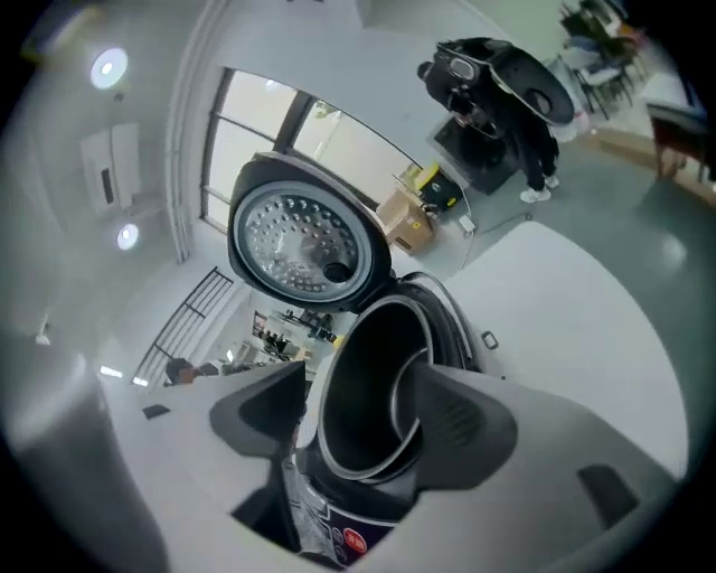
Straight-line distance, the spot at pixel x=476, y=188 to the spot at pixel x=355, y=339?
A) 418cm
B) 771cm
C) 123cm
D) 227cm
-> D)
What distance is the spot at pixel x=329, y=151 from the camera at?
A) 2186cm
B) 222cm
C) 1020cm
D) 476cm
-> B)
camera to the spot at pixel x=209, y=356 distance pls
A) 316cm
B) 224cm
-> A)
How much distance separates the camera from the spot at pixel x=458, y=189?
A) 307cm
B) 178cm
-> B)
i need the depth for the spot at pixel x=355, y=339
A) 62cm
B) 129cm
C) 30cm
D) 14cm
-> C)
